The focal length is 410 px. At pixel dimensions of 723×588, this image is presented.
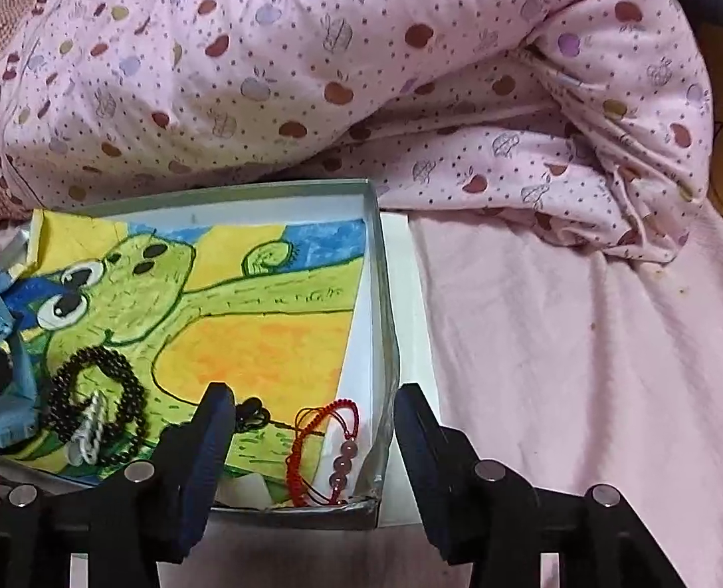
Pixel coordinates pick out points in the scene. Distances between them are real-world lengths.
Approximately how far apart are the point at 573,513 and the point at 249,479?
0.331ft

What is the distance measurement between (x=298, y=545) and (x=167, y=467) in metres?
0.10

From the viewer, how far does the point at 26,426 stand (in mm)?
164

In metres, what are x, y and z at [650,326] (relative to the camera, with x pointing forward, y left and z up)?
(0.206, -0.180, -0.020)

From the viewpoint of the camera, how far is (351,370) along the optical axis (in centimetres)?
21.7

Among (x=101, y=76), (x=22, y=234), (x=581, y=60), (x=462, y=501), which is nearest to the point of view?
(x=462, y=501)

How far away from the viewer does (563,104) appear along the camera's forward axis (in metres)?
0.27

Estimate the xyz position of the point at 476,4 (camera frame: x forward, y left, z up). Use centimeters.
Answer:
(20.5, -7.9, 18.2)

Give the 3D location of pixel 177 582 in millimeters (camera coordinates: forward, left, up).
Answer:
(126, 73, -122)

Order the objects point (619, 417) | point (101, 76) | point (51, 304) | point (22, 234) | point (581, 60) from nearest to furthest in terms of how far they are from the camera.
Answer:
point (619, 417) < point (581, 60) < point (101, 76) < point (51, 304) < point (22, 234)

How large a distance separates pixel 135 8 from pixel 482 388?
400 millimetres

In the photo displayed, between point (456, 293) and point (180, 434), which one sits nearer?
point (180, 434)

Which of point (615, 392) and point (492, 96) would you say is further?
point (492, 96)

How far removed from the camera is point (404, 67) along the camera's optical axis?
24.7 centimetres

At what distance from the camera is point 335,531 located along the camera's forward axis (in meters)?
0.15

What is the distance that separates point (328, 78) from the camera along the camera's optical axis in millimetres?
246

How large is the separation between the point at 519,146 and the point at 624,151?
8.7 cm

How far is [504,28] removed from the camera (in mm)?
223

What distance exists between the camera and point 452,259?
28.5 cm

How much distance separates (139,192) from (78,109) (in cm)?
10.7

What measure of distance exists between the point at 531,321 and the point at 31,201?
0.47 m

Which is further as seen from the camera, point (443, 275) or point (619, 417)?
point (443, 275)

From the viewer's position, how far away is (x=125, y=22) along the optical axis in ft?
0.83
